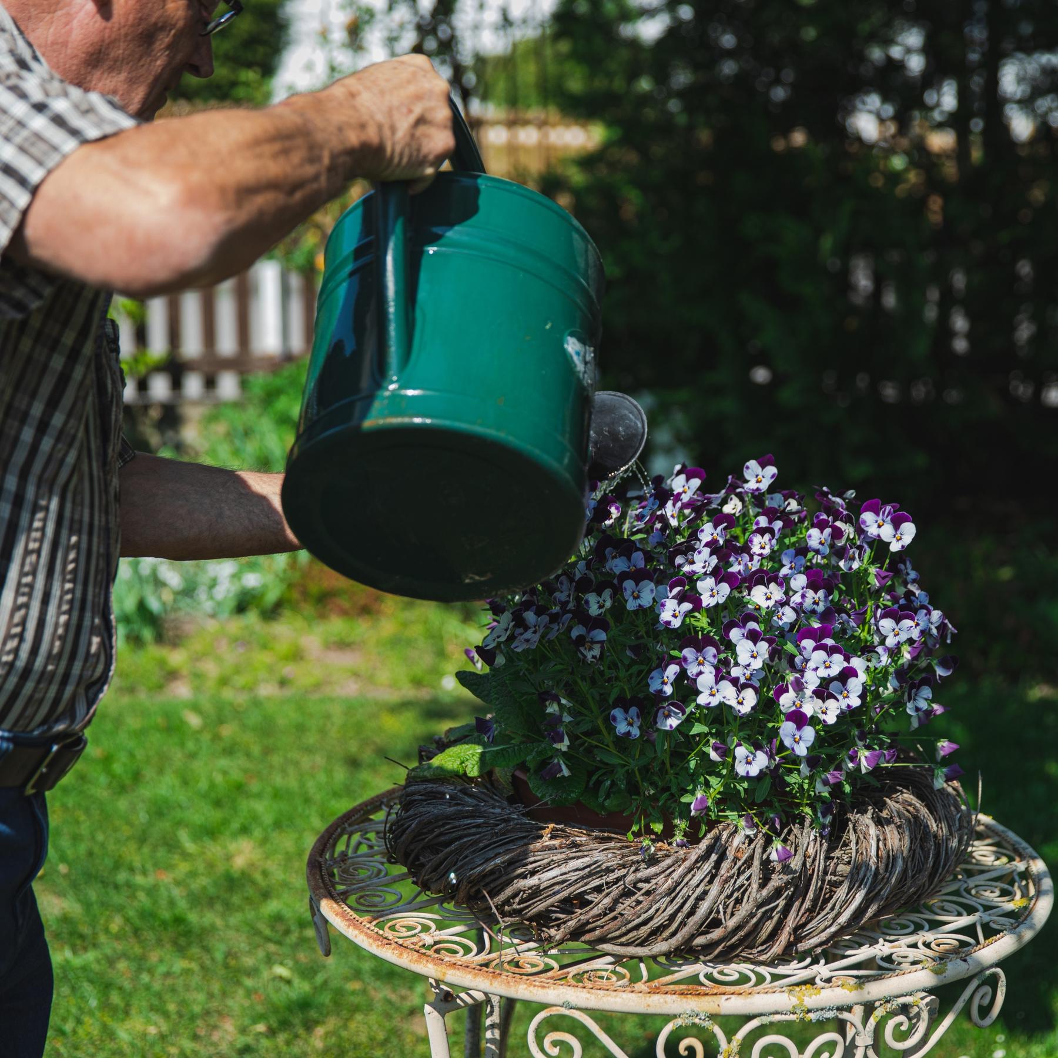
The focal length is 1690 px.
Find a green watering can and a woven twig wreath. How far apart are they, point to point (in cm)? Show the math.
Green watering can: pixel (456, 391), depth ≈ 116.8 cm
Woven twig wreath: pixel (690, 878), depth ≈ 129.7 cm
Offset in the image plane ≈ 40.2 cm
Depth offset = 129.7 − 116.8 = 12.9 cm
Straight-line distance = √(offset in the image plane² + depth offset²) = √(40.2² + 12.9²) = 42.2 cm
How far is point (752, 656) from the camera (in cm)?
132.6
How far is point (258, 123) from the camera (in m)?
1.08
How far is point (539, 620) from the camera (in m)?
1.40
